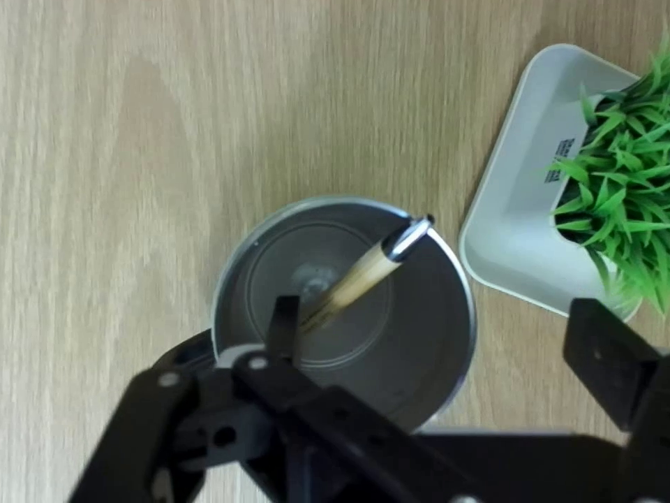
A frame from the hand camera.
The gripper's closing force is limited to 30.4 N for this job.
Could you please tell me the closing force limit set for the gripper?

The gripper's closing force is limited to 30.4 N.

What's the camera's distance to the tray near [503, 230] (cm)?

28.2

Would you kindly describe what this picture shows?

Seen from above, a dark round container holds a tan and silver pen-like object on a wood-grain surface, with a grass-like green plant and a pale tray to the right and black gripper parts in the foreground.

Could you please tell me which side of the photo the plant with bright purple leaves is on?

The plant is on the right side, but its leaves are green rather than purple.

How far is the tray near [503, 230] from pixel [639, 304] (cm)?

9.6

Depth to the pen near [361, 274], please. (in cm)

18.1

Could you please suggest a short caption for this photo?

Pen-like object in a round container

So is pixel [87, 351] further from the camera than 11 cm, would you say? Reply YES or NO.

YES

